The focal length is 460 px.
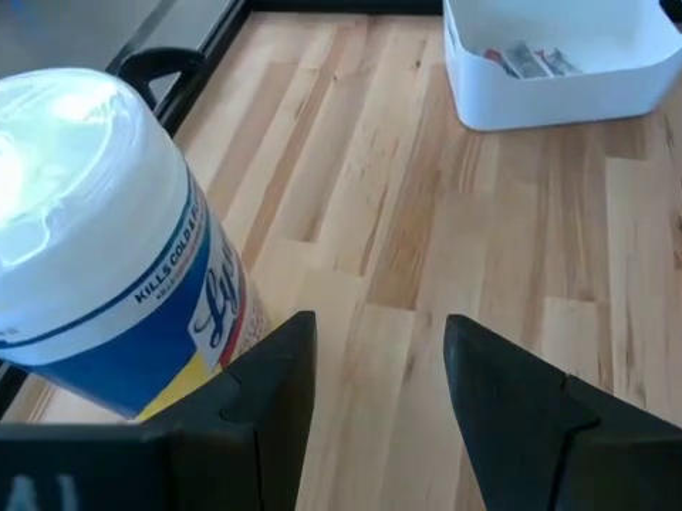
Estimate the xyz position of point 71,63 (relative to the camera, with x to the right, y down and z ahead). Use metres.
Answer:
(-1.456, -1.042, 2.496)

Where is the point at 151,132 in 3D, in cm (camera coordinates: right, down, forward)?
(-6.7, -4.4, 16.5)

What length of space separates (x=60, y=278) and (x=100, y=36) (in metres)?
3.043

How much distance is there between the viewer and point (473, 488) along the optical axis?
268 millimetres

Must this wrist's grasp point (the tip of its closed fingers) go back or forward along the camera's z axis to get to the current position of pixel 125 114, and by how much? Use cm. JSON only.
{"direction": "forward", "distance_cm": 5.1}

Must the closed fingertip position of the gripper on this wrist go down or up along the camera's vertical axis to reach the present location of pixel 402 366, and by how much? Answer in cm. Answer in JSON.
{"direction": "down", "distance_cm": 5.6}

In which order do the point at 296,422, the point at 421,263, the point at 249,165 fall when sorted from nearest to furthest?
the point at 296,422 → the point at 421,263 → the point at 249,165

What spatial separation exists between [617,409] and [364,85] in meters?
0.466

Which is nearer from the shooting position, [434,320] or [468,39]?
[434,320]

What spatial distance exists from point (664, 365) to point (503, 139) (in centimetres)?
22.4

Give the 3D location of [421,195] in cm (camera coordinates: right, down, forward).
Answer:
(6.9, -5.2, 39.4)

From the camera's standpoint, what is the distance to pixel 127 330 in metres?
0.171

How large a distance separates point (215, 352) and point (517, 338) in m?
0.204

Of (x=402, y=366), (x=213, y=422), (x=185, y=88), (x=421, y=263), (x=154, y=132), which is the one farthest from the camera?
(x=185, y=88)

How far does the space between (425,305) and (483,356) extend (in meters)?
0.256

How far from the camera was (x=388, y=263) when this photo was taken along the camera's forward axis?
0.360 meters

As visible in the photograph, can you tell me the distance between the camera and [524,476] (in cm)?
7.0

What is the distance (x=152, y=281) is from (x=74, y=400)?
0.229 meters

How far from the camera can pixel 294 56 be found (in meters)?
0.529

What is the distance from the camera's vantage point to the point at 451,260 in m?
0.354

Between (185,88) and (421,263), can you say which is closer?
(421,263)

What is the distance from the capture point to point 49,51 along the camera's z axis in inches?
102.17

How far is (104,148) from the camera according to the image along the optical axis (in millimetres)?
149

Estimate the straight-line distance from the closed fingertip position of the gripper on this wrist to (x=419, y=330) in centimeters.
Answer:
22.5

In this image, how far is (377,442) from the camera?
29.0 cm

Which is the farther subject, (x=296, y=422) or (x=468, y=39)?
(x=468, y=39)

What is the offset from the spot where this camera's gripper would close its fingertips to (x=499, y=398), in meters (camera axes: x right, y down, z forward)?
(0.016, 0.004, -0.031)
